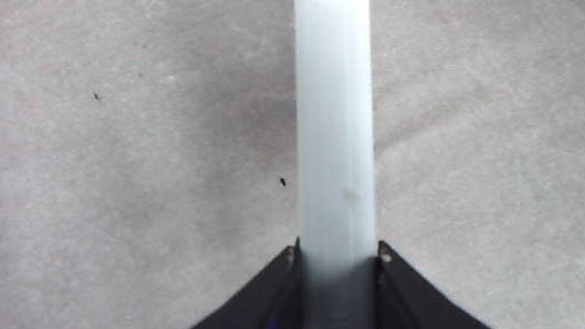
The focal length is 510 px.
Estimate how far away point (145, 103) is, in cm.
31.8
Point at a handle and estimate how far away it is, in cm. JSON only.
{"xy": [332, 109], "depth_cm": 11.5}
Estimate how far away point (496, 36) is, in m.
0.344
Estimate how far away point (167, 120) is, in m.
0.316
